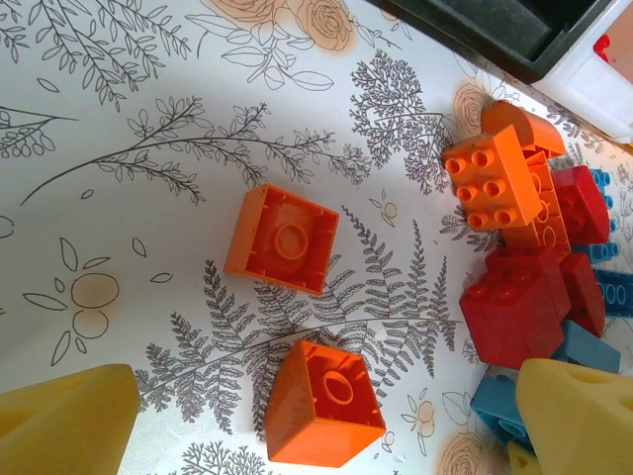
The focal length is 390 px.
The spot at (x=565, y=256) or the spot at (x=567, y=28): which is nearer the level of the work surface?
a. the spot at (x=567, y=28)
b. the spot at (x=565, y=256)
b
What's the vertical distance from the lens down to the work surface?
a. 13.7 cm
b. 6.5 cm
a
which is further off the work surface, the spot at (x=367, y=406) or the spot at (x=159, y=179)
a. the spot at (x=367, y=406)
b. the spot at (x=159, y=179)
a
